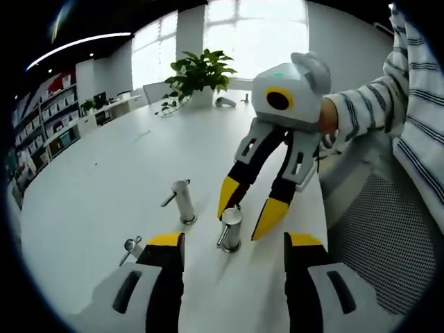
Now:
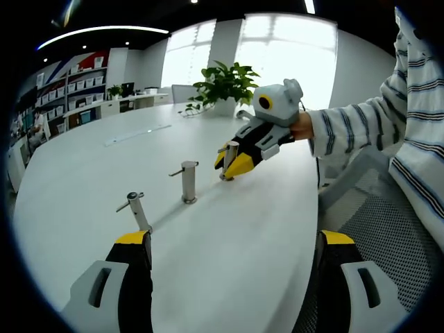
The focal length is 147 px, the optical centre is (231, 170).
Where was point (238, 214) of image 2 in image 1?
[246, 223]
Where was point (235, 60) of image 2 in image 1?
[204, 47]
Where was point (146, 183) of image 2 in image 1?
[139, 209]
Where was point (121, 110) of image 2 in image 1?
[99, 123]
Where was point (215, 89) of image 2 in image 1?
[188, 82]
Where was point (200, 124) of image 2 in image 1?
[180, 122]
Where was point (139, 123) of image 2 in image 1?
[117, 135]
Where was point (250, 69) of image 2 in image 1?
[221, 54]
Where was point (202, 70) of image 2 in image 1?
[172, 64]
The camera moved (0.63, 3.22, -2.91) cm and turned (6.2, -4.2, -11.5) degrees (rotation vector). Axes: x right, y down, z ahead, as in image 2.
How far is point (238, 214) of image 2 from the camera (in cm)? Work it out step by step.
In image 1: (246, 223)
Lens distortion: small
With the camera's turn undone = (246, 223) rotated by (-6.2, 4.2, 11.5) degrees = (245, 245)
Parallax in y = 245 - 214 = 31 px
Pixels from centre = 245 - 170 = 75 px
Depth = (focal length × move down - pixels from centre × move ahead) / parallax = (147 × 3.22 - 75 × (-2.91)) / 31 = (473.34 - (-218.25)) / 31 = 691.59 / 31 = 22.3 cm
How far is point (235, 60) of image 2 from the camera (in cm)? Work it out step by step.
In image 1: (204, 47)
Lens distortion: too large to triangulate
Estimated depth ≈ 220.3 cm
